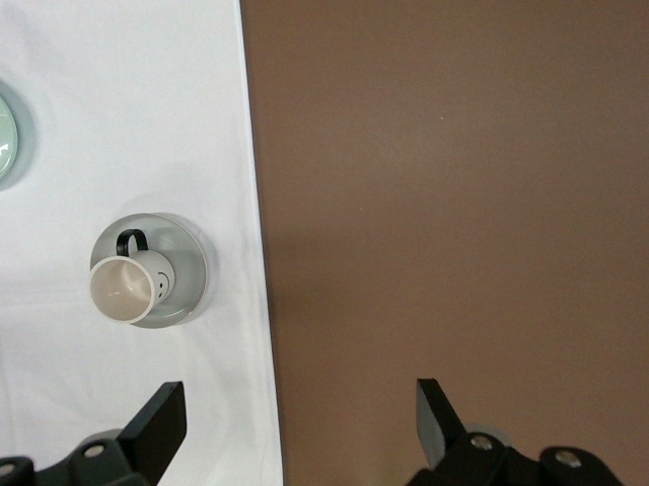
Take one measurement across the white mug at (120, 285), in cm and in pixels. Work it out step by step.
Real size ≈ 10.9 cm
Endpoints: (98, 306), (158, 252)
Apparent size = √((158 − 98)² + (306 − 252)²) = 81 px
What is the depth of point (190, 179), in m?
0.598
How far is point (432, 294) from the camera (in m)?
0.614
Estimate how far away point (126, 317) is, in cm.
54.9
